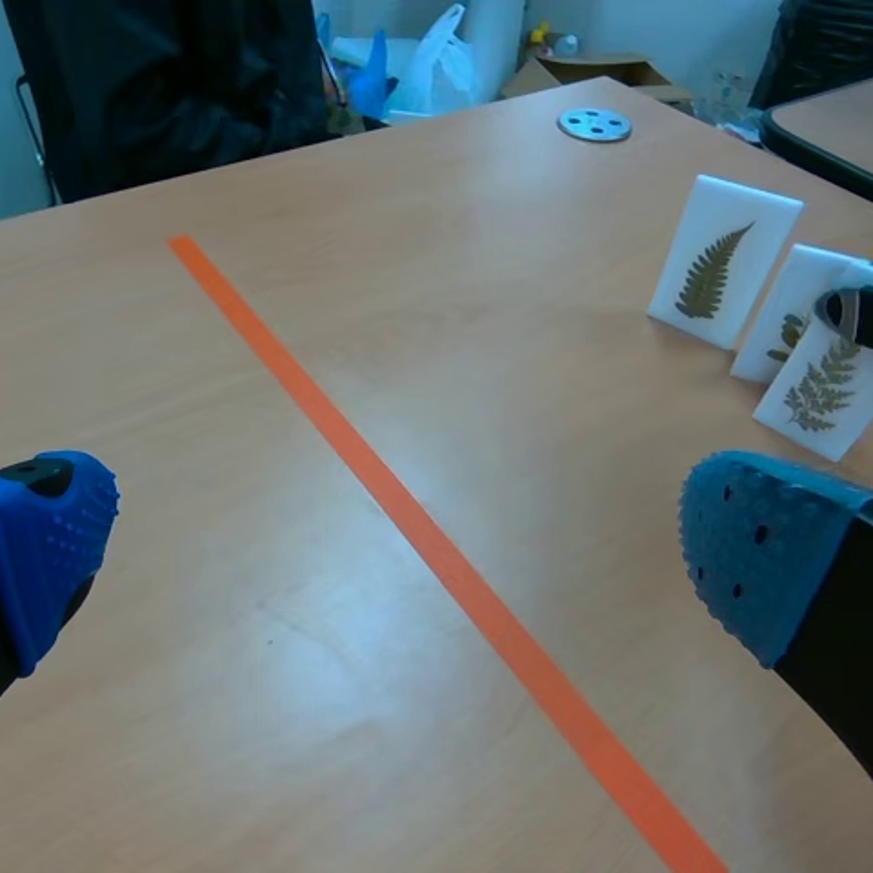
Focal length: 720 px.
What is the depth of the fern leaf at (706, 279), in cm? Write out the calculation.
Real span ≈ 6.0 cm
Opposite edges: (691, 317), (725, 235)
Span in the image = √((725 − 691)² + (317 − 235)²) = 89 px
Distance = focal length × real span ÷ span in the image = 720 × 6.0 ÷ 89 = 48.5 cm
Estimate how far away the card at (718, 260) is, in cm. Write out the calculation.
Real span ≈ 10.2 cm
Opposite edges: (688, 331), (751, 188)
Span in the image = √((751 − 688)² + (331 − 188)²) = 156 px
Distance = focal length × real span ÷ span in the image = 720 × 10.2 ÷ 156 = 47.1 cm
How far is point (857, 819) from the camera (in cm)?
29.5
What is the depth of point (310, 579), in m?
0.364
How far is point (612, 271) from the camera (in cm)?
55.3
